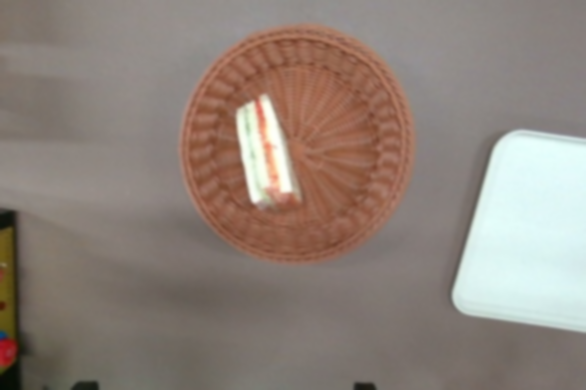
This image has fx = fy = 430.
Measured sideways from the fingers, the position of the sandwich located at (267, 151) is 2.0 cm right.
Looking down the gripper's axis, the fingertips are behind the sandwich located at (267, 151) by 36.0 cm.
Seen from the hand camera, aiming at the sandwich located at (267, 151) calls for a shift up.
